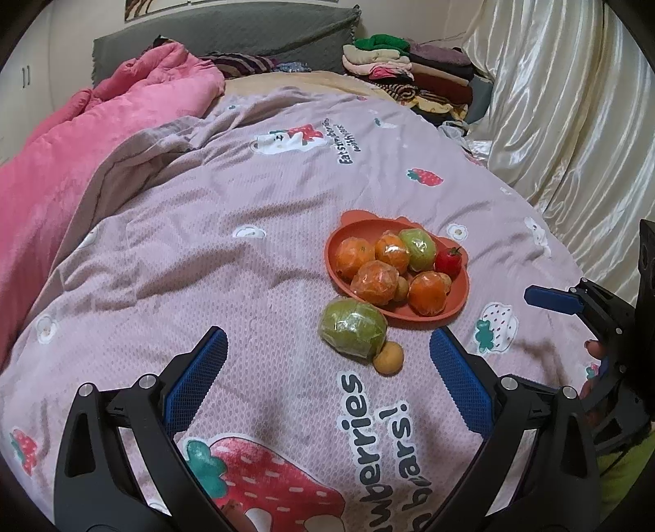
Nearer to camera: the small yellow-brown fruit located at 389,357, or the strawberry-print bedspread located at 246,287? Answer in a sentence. Between the strawberry-print bedspread located at 246,287 and the small yellow-brown fruit located at 389,357, the nearer to the camera turns out to be the small yellow-brown fruit.
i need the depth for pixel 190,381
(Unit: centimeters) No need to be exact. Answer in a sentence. Relative to the camera, pixel 190,381 sits at a depth of 7 cm.
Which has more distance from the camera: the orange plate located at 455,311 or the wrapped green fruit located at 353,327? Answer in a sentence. As for the wrapped green fruit located at 353,327 and the orange plate located at 455,311, the farther away is the orange plate.
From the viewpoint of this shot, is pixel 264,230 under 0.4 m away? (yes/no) Yes.
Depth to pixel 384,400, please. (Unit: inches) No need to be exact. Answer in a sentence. Looking through the camera, pixel 384,400 is about 7 in away.
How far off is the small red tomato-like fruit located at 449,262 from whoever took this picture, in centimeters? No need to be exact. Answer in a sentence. Looking through the camera, the small red tomato-like fruit located at 449,262 is about 24 cm away.
